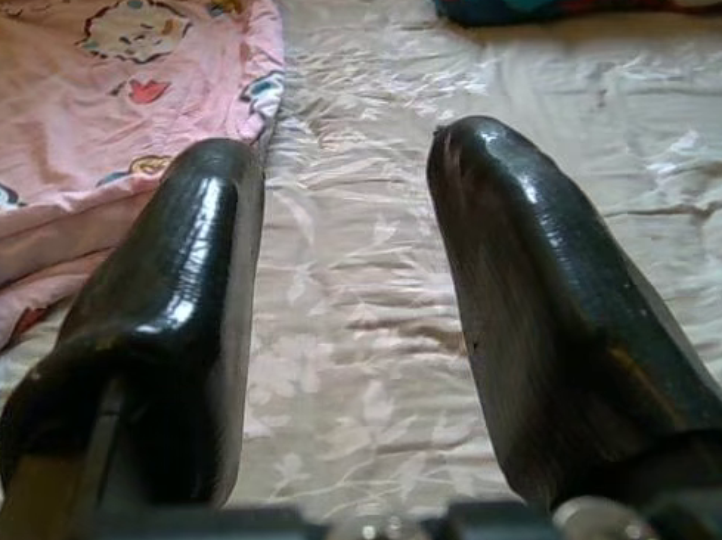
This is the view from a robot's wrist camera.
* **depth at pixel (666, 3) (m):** 1.019
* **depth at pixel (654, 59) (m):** 0.901
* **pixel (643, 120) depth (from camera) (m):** 0.788
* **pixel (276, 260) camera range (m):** 0.597
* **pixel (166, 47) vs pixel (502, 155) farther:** pixel (166, 47)
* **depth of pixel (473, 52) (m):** 0.932
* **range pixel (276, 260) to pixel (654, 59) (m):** 0.679
